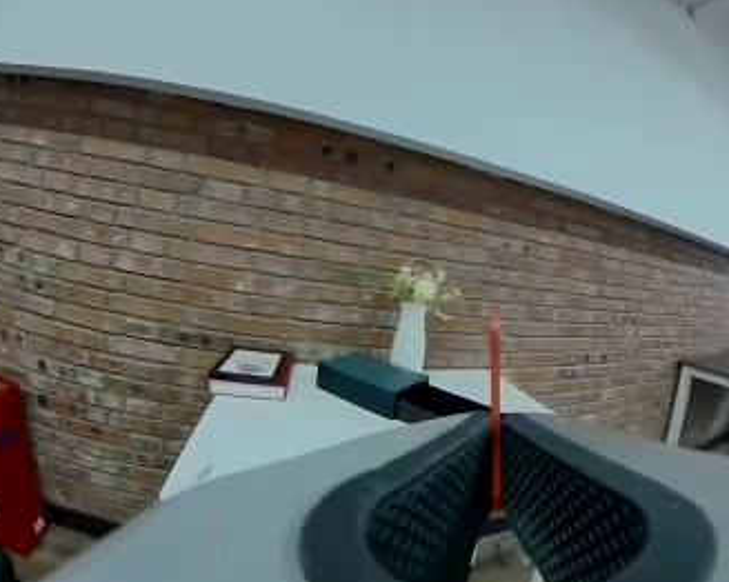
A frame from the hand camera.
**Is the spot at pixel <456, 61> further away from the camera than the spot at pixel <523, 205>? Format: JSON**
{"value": false}

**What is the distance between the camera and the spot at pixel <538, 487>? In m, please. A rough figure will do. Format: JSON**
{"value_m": 0.08}

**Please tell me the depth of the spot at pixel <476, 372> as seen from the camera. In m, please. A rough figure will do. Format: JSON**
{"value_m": 1.11}

